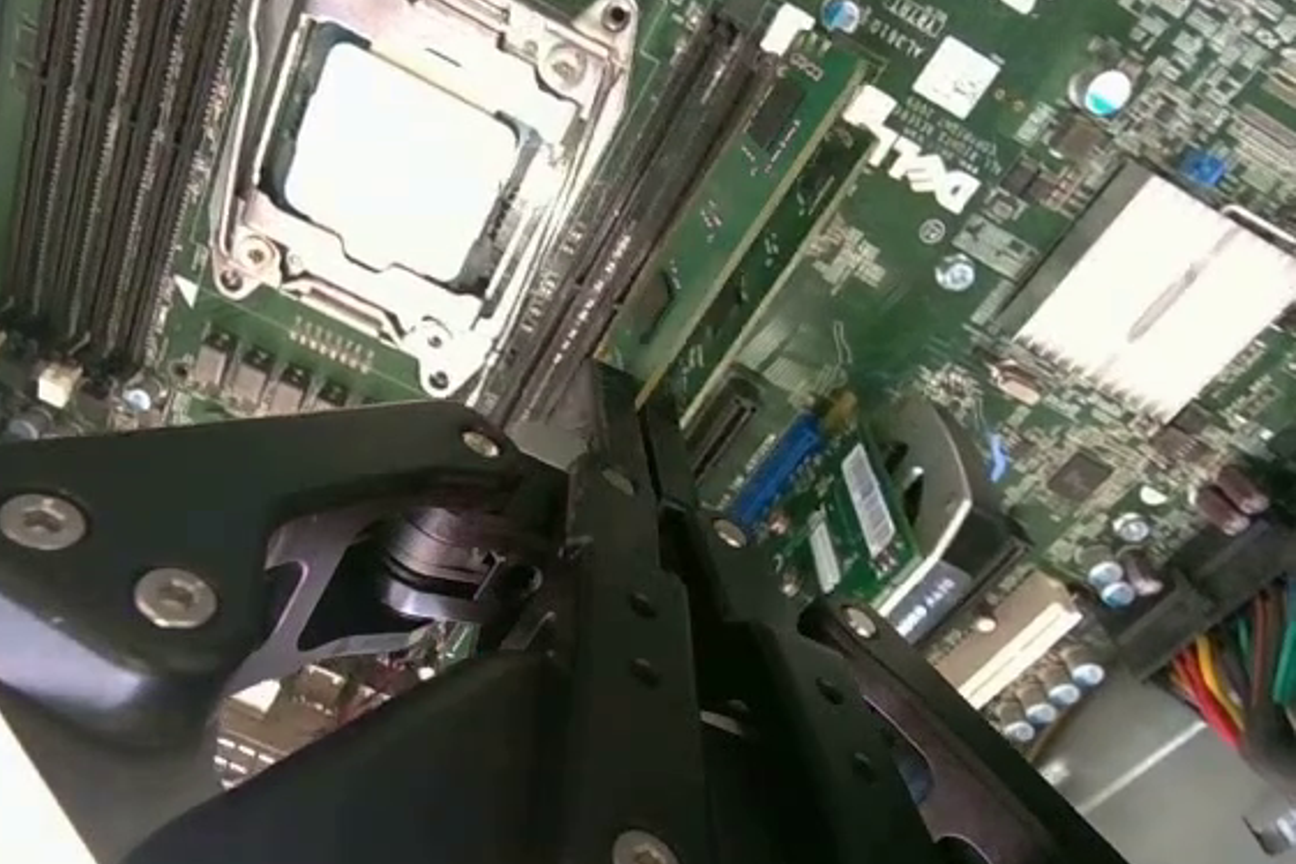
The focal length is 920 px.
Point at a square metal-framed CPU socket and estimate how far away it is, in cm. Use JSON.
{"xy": [426, 125], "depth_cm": 19.2}
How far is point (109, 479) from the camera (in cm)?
8.2
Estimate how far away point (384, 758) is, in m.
0.073
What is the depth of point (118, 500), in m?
0.081
